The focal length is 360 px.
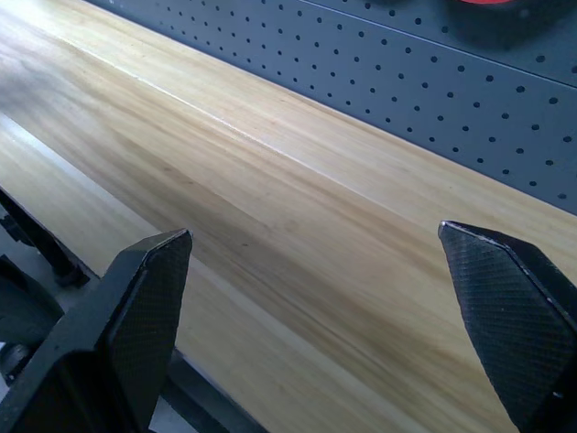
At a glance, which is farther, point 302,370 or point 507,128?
point 507,128

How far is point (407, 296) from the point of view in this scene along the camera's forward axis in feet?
0.84

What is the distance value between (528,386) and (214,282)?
215 mm

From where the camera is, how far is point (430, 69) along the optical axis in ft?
1.08

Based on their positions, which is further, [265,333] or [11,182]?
[11,182]

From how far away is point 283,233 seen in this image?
0.951 ft

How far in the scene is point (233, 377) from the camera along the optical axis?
0.22 m

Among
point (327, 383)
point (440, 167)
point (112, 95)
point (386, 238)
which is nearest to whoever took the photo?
point (327, 383)

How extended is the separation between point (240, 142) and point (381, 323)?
0.22 metres

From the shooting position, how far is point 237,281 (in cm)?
26.0

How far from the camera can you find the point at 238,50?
0.45 metres

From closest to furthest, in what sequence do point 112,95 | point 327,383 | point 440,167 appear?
point 327,383 < point 440,167 < point 112,95

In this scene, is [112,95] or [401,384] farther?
[112,95]

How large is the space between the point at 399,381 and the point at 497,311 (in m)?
0.16

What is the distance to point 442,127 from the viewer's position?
36.2 centimetres

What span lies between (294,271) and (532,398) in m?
0.20

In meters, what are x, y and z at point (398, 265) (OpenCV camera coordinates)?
(0.083, 0.037, 0.275)

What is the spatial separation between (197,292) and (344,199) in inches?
5.88

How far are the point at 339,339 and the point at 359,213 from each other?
115 mm

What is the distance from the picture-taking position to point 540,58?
271 millimetres

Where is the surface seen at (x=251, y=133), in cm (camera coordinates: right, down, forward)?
(-3.9, -8.8, 37.8)

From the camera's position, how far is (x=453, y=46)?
0.30m

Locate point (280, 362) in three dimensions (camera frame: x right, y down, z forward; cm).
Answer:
(-0.5, 9.1, 22.2)
